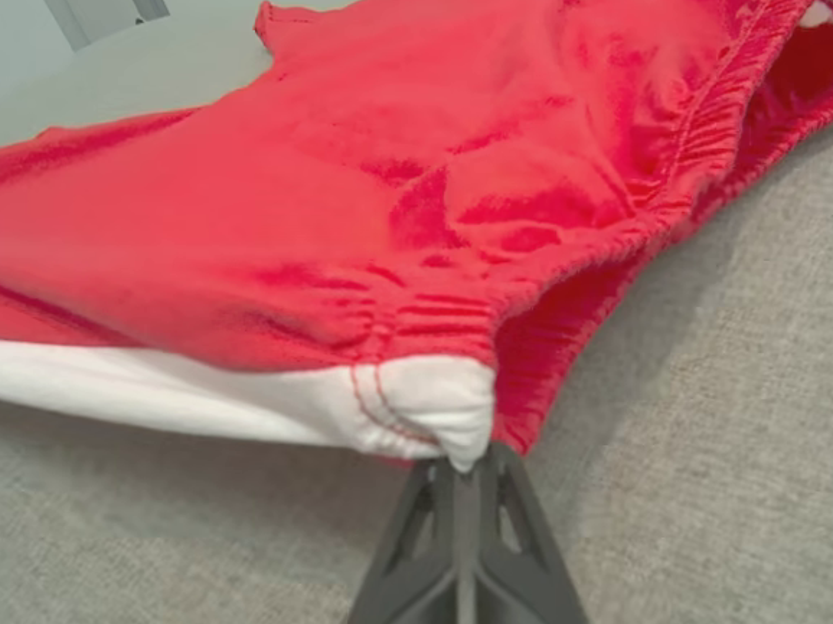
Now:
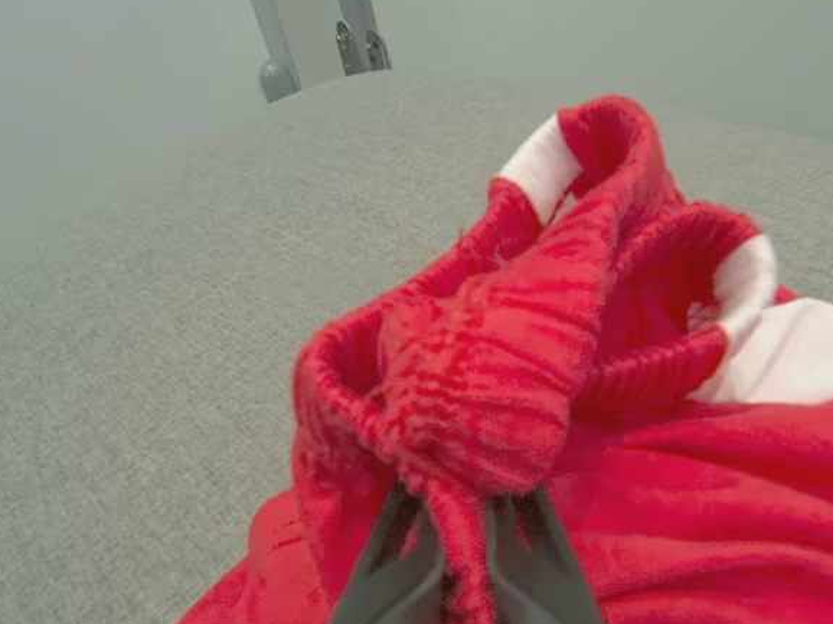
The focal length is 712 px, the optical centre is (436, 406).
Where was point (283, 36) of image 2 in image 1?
[78, 26]
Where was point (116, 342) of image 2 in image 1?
out of view
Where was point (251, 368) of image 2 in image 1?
hidden
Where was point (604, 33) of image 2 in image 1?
out of view
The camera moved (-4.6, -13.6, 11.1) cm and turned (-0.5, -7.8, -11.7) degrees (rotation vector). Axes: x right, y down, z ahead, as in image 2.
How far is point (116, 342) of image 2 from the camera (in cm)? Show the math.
In image 1: out of view, so can't triangulate
Depth by eye: about 27.4 cm
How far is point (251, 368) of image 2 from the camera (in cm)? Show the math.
In image 1: hidden, so can't triangulate
Depth by eye: about 24.1 cm
